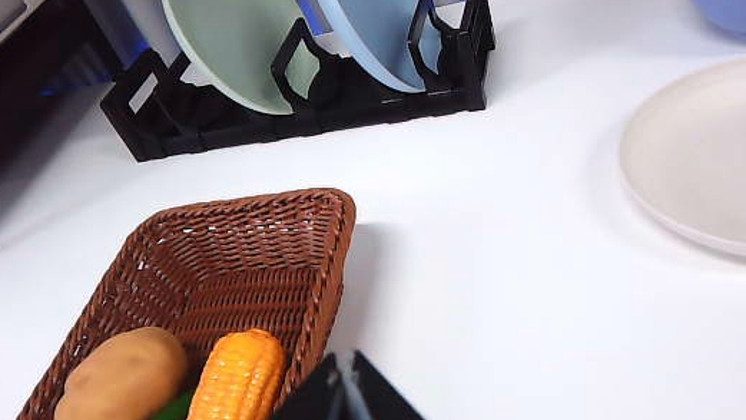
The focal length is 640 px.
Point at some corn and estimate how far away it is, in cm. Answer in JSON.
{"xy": [236, 393], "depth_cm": 36.2}
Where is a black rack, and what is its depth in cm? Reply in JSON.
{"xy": [182, 118], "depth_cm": 73.0}
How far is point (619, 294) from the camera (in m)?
0.410
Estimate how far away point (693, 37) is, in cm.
57.7
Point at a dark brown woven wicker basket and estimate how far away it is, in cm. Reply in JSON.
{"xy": [205, 271], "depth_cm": 53.6}
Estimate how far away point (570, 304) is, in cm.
41.7
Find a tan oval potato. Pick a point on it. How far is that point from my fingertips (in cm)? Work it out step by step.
Where the fingertips would meet: at (350, 399), depth ≈ 12.3 cm
Tan oval potato: at (135, 371), depth ≈ 40.4 cm
Forward = object depth - fingertip depth = 40.4 - 12.3 = 28.1 cm
Right of the fingertips ≈ -13.2 cm
Down from the fingertips ≈ 5.0 cm
Distance = √(forward² + right² + down²) = √(28.1² + (-13.2)² + 5.0²) = 31.4 cm
